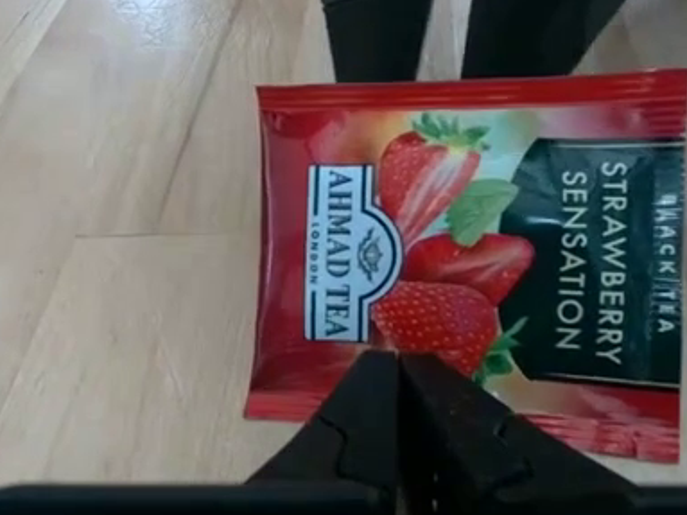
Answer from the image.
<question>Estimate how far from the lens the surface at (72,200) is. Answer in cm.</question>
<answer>Approximately 14.5cm.</answer>
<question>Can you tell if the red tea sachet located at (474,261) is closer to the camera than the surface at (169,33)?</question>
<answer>Yes.</answer>
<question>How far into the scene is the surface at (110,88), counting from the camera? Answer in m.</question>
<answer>Approximately 0.167m.</answer>
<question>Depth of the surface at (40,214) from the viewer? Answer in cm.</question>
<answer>Approximately 14.3cm.</answer>
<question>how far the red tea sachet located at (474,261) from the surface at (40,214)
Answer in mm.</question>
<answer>Approximately 106mm.</answer>
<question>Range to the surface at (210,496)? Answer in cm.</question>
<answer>Approximately 3.6cm.</answer>
